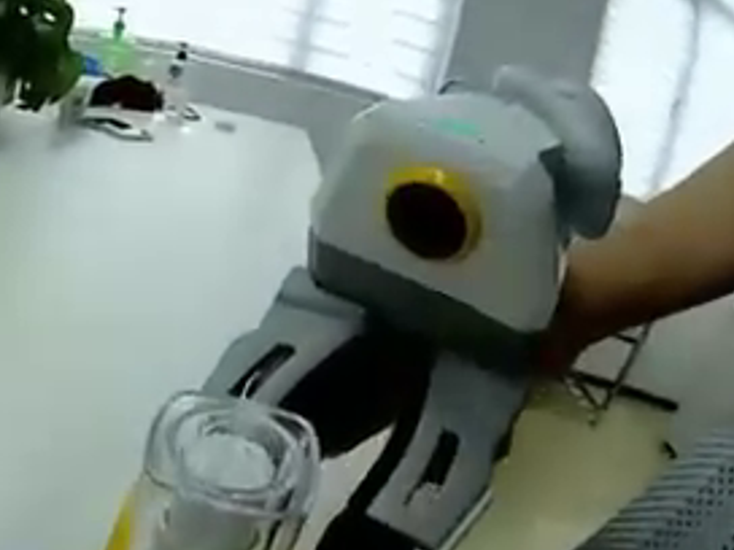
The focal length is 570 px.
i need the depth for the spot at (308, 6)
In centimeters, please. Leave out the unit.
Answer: 217
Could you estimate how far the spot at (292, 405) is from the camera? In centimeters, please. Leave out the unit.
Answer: 16
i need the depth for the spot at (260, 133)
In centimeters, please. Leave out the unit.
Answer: 143
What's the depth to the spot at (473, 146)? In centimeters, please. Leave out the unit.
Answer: 14
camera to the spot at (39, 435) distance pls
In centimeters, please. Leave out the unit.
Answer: 24
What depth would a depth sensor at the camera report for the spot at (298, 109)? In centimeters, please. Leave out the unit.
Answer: 225
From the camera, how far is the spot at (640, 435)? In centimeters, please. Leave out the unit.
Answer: 262
